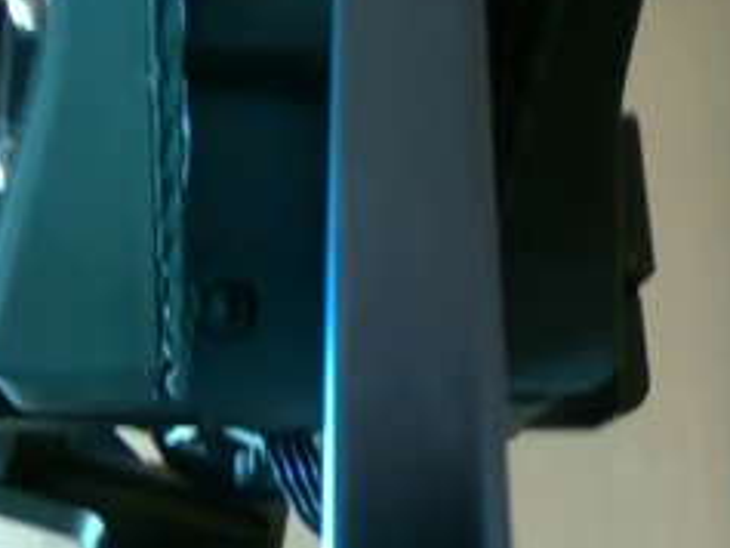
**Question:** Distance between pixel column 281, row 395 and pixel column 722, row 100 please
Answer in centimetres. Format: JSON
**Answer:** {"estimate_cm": 87.2}

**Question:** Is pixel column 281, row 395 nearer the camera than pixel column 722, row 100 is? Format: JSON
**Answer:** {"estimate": true}

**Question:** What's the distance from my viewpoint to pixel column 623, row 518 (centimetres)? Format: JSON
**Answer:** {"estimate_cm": 84.5}

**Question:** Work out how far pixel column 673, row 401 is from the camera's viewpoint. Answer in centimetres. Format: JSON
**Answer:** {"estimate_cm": 85.3}

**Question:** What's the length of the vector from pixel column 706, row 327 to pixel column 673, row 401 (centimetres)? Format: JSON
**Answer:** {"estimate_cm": 7.3}

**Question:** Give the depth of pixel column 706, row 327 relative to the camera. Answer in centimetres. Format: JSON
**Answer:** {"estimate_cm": 86.4}

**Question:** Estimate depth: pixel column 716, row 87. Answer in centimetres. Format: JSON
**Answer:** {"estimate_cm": 90.5}

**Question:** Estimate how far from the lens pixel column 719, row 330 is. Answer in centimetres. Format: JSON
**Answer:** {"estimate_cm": 86.2}

